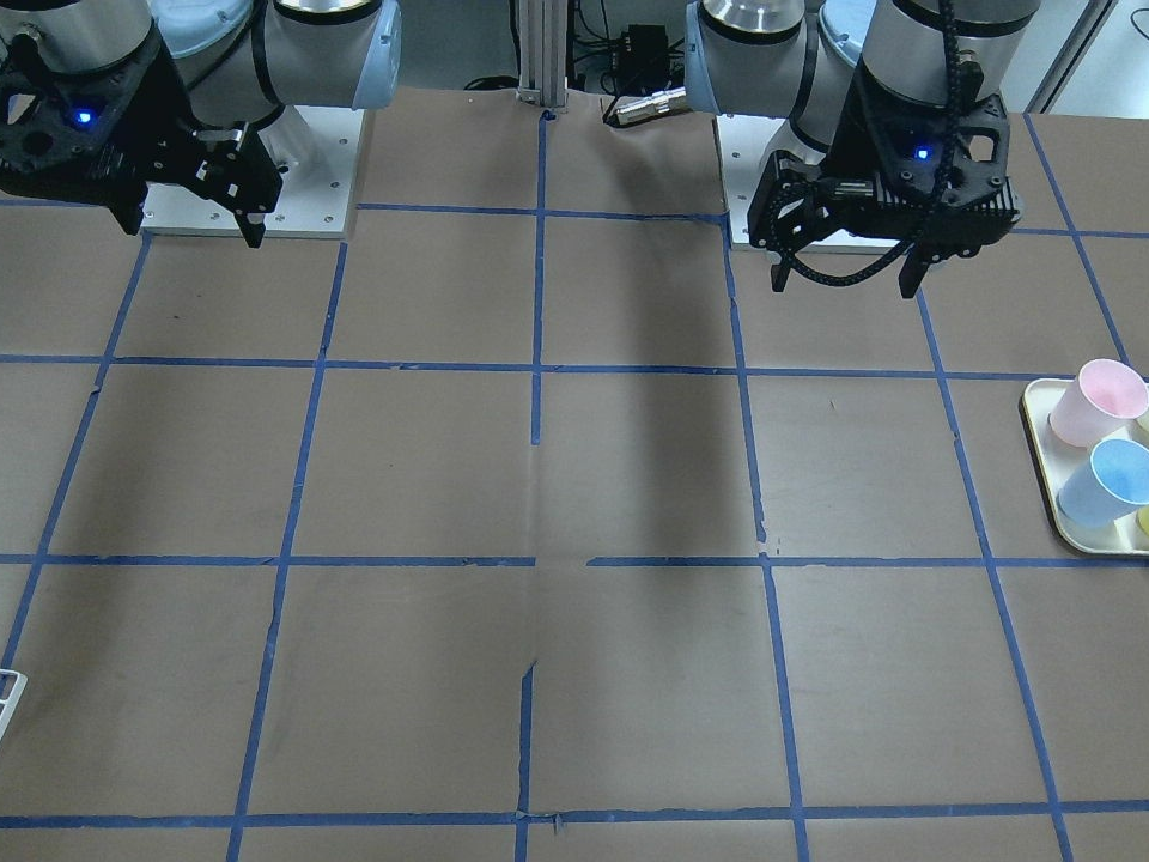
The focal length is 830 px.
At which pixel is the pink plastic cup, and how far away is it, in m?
(1105, 392), 0.936 m
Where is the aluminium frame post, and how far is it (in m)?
(541, 24), 1.089 m
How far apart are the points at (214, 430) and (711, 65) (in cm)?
68.3
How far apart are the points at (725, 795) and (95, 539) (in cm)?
66.6
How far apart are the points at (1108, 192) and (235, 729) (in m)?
1.268
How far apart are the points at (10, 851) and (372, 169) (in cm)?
84.2
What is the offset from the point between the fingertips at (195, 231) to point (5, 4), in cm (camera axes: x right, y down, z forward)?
0.6, -6.2, -20.9
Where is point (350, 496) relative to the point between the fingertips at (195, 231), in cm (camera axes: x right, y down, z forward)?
4.0, 21.6, 25.4
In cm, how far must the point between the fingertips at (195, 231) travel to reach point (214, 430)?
34.1
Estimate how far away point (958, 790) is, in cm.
76.0
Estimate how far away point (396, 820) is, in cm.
73.0
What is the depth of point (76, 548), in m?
0.835
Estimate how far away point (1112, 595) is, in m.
0.865
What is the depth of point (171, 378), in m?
0.941
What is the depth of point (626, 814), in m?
0.738
